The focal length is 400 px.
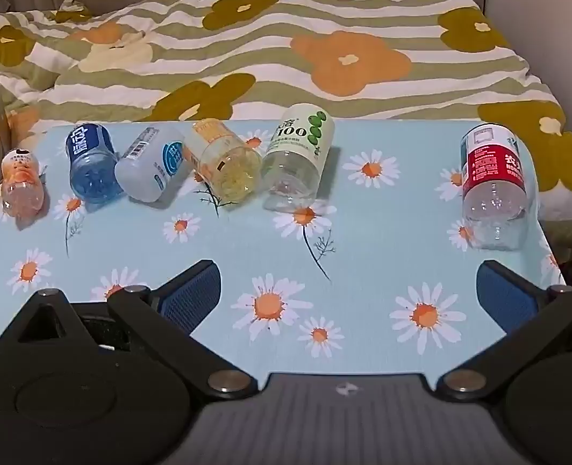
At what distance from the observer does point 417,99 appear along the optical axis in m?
0.761

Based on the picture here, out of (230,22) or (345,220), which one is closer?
(345,220)

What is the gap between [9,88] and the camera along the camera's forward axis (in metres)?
0.979

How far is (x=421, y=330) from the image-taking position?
0.315 meters

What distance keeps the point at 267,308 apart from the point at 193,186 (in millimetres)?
176

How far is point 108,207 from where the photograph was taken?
44.1cm

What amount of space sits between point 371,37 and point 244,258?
81.9 centimetres

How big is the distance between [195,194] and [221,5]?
3.419 feet

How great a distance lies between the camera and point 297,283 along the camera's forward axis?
14.11 inches

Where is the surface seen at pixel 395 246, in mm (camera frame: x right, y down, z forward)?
(102, 14, 368)

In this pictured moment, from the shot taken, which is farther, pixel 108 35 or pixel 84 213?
pixel 108 35

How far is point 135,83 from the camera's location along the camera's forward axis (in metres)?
0.955

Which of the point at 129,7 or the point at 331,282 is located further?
the point at 129,7

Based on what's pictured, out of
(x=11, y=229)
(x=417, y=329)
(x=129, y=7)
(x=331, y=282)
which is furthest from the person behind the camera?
(x=129, y=7)

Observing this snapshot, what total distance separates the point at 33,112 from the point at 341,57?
2.910 feet

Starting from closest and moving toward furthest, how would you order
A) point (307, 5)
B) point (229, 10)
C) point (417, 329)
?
point (417, 329), point (307, 5), point (229, 10)

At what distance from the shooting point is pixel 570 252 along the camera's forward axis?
56.5 cm

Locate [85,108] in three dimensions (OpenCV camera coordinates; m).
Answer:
(-0.540, -0.300, 0.927)

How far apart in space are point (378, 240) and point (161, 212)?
0.233 meters

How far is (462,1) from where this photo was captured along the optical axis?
981mm

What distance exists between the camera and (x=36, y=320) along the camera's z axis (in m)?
0.080

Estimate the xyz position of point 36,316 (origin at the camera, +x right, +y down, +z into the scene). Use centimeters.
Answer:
(-5.9, 2.2, 8.0)

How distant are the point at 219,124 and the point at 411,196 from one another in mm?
220
